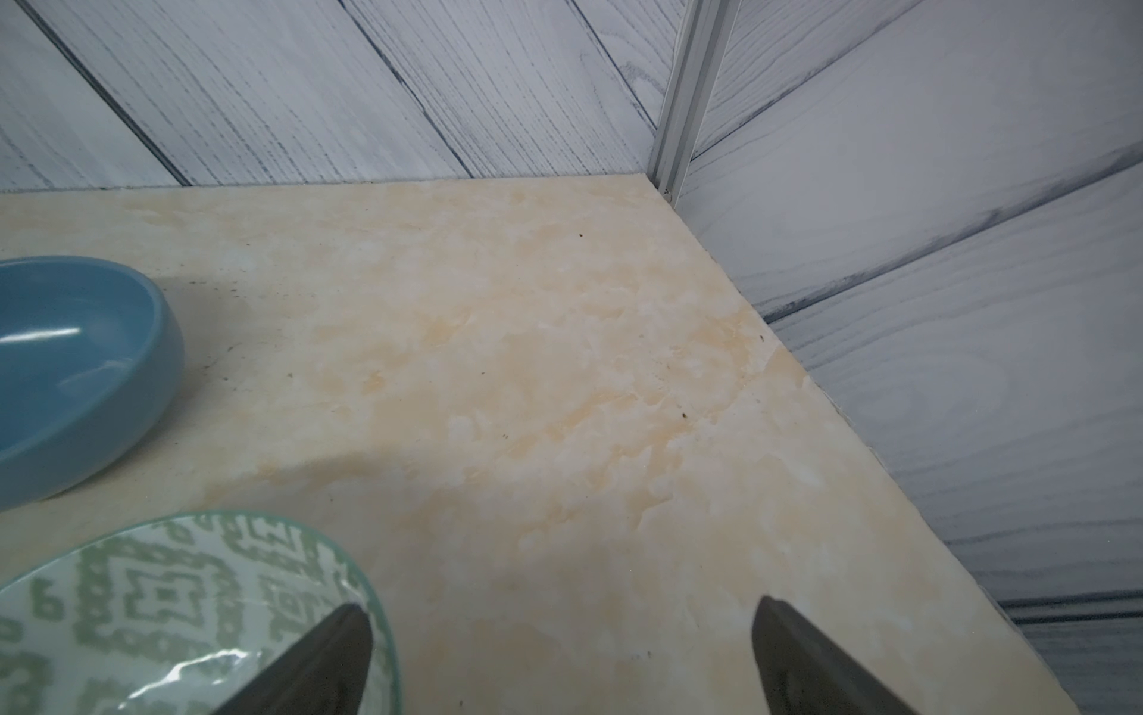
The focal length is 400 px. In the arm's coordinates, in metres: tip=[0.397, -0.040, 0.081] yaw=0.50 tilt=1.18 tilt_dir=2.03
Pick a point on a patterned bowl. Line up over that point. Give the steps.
Patterned bowl: pixel (144, 624)
Where the gripper would land: (546, 653)
Offset right in the picture ≈ -0.116 m
Offset up in the picture ≈ 0.000 m
Picture right, in the arm's axes = (cos(yaw), sin(yaw)) = (cos(0.50), sin(0.50)) = (0.878, 0.479)
Picture up, in the arm's axes = (-sin(yaw), cos(yaw)) = (-0.479, 0.878)
Move = offset right · picture right + offset up · picture up = -0.116 · (0.878, 0.479) + 0.000 · (-0.479, 0.878) = (-0.102, -0.056) m
Target = tip + move = (0.397, -0.040) + (-0.102, -0.056) = (0.295, -0.096) m
Distance to move = √((-0.102)² + (-0.056)²) = 0.116 m
Lined up before the move (within 0.02 m)? 0.116 ≥ 0.02, so no
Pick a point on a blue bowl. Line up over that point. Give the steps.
Blue bowl: pixel (89, 329)
Where the gripper would land: (546, 653)
Offset right in the picture ≈ -0.226 m
Offset up in the picture ≈ 0.116 m
Picture right, in the arm's axes = (cos(yaw), sin(yaw)) = (cos(0.50), sin(0.50)) = (0.878, 0.479)
Picture up, in the arm's axes = (-sin(yaw), cos(yaw)) = (-0.479, 0.878)
Move = offset right · picture right + offset up · picture up = -0.226 · (0.878, 0.479) + 0.116 · (-0.479, 0.878) = (-0.254, -0.006) m
Target = tip + move = (0.397, -0.040) + (-0.254, -0.006) = (0.143, -0.046) m
Distance to move = √((-0.254)² + (-0.006)²) = 0.254 m
Lined up before the move (within 0.02 m)? 0.254 ≥ 0.02, so no
